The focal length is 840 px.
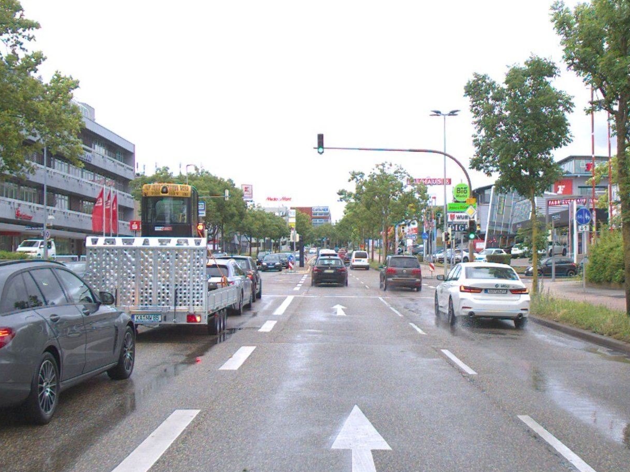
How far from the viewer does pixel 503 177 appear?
25.5 m

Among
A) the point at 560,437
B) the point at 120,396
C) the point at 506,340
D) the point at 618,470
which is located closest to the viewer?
the point at 618,470

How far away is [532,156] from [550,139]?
4.99 feet

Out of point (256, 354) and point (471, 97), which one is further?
point (471, 97)

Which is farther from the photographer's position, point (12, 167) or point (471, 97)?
point (12, 167)

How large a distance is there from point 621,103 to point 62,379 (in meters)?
12.8

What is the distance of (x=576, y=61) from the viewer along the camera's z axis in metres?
16.2

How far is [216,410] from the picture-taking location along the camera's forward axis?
8422 millimetres

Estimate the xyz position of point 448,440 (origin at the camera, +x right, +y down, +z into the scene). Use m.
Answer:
(1.13, 1.65, 7.04)

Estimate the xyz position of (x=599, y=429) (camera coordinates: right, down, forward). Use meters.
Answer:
(2.62, 1.70, 7.58)

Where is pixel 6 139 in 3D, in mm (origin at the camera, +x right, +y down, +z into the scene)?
(-9837, -2940, 27438)

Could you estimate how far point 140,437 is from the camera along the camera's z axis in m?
7.20

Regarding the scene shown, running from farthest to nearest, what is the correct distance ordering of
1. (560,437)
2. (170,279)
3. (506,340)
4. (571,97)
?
(571,97), (506,340), (170,279), (560,437)

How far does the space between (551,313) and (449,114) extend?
34557mm

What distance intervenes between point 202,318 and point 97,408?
6.89 meters

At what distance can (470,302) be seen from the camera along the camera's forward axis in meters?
18.5

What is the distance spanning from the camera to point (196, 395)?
9346 millimetres

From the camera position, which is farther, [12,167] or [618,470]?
[12,167]

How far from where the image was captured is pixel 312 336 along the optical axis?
16.3m

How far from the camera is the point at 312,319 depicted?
20.8 m

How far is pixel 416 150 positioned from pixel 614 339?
2212 cm

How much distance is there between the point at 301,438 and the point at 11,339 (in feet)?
8.40

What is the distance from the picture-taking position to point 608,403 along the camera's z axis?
8999 millimetres
